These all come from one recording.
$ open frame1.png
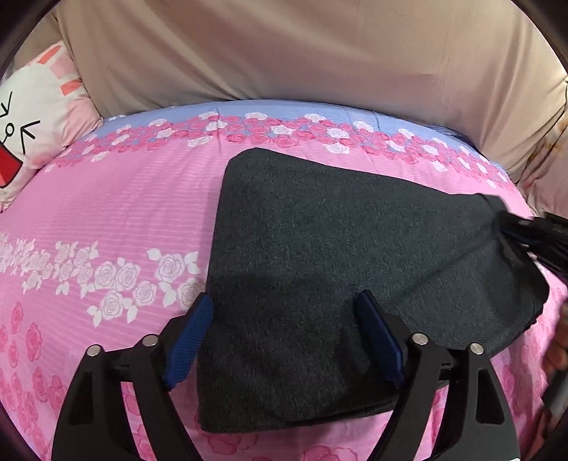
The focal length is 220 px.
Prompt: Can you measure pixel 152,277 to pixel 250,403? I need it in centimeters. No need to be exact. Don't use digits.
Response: eleven centimetres

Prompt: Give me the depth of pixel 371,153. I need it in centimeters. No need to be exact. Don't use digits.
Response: twenty-eight centimetres

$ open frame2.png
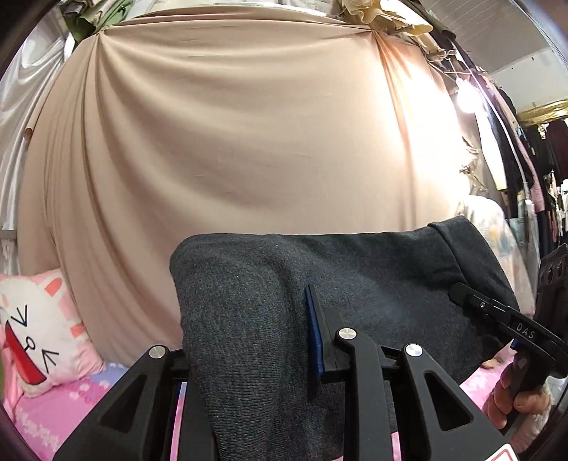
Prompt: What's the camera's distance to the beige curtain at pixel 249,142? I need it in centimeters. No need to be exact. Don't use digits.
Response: forty-four centimetres

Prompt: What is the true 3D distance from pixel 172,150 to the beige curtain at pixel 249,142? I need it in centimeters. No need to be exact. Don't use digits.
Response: seventeen centimetres

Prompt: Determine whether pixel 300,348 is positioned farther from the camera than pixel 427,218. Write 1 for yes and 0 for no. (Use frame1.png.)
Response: 0

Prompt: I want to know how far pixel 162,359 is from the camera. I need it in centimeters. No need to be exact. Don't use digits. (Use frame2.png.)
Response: six centimetres

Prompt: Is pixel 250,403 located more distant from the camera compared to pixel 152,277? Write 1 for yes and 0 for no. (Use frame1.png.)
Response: 0

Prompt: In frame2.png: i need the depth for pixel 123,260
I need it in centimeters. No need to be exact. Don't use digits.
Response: forty-one centimetres

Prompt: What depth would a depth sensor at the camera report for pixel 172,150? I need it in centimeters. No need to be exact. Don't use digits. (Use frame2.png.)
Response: forty-one centimetres

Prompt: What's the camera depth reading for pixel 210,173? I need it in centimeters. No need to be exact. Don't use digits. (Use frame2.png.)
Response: forty-three centimetres

